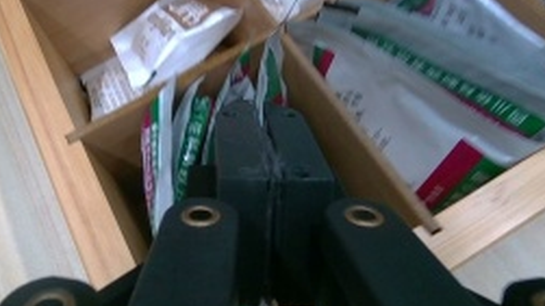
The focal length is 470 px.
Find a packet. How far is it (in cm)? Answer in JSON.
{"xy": [174, 33], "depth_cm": 16.9}
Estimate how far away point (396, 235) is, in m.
0.07
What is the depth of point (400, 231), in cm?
6.7
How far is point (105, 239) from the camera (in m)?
0.12
